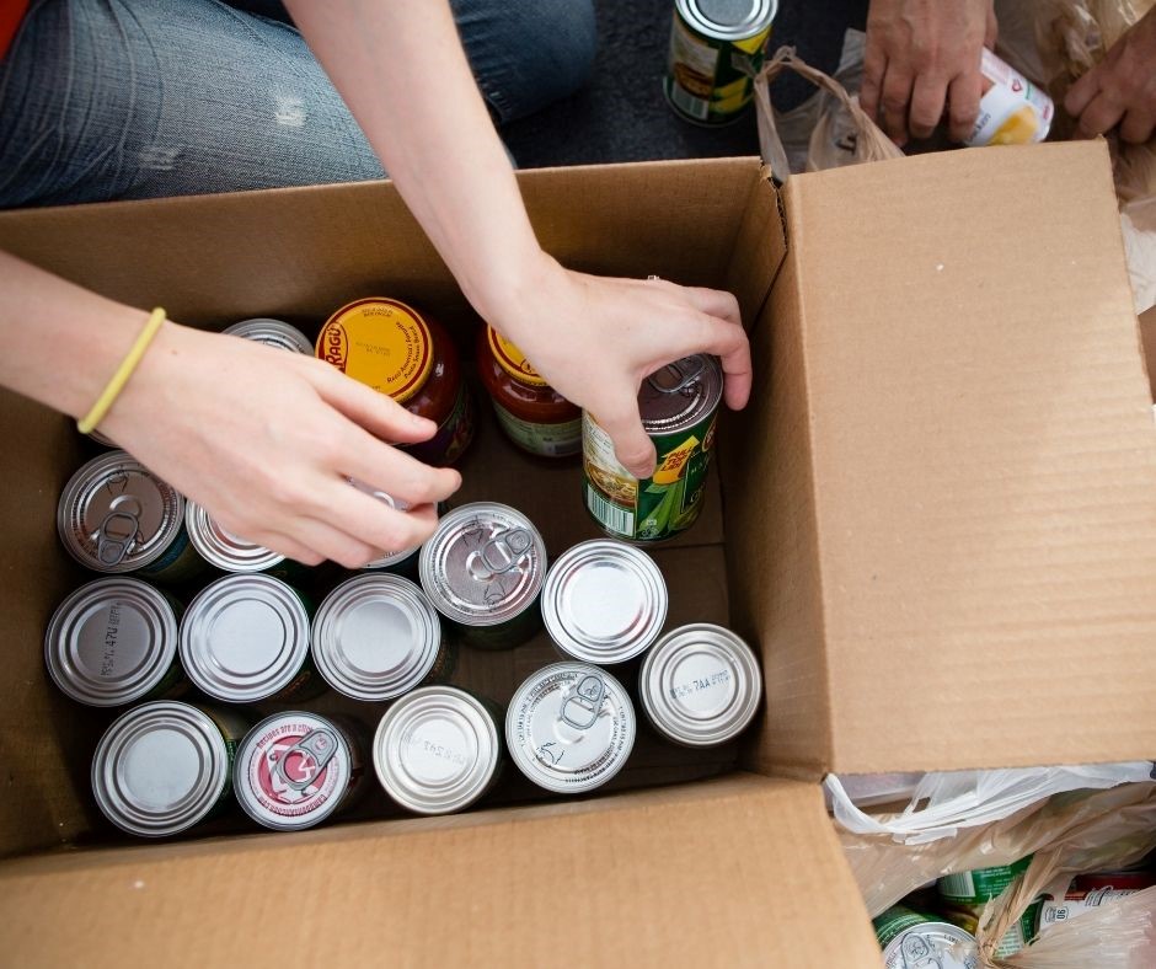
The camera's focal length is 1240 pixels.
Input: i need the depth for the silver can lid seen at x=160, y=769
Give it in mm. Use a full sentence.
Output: From the viewpoint of this photo, the silver can lid seen at x=160, y=769 is 659 mm away.
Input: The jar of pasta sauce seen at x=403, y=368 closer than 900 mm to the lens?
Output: Yes
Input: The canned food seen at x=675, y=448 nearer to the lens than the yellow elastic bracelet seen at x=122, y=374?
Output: No
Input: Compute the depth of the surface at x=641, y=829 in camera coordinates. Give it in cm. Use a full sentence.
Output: Looking through the camera, the surface at x=641, y=829 is about 53.6 cm away.
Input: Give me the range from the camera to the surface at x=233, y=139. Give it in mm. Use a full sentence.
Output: Seen from the camera, the surface at x=233, y=139 lies at a depth of 700 mm.
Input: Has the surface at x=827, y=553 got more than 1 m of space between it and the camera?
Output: No
